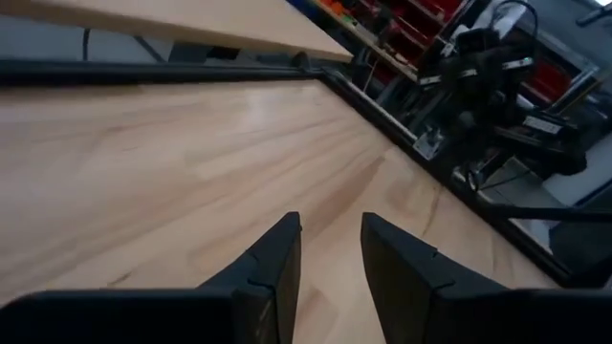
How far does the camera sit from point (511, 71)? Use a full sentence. Point (511, 71) sits 50.9 cm from the camera.
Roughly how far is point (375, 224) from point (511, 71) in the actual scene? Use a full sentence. The actual distance between point (375, 224) and point (511, 71) is close to 55.3 cm.
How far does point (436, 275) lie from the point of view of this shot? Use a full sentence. Along the camera's viewing axis, point (436, 275) is 6.4 cm out.
